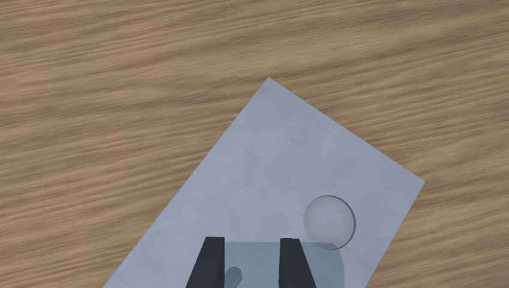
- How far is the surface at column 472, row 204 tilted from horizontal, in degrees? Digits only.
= 0
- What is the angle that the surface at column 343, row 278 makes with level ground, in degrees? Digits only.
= 0
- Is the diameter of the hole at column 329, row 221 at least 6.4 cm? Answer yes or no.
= No.
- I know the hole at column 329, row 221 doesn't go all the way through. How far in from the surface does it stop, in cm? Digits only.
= 0.4
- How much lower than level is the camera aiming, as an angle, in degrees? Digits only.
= 74
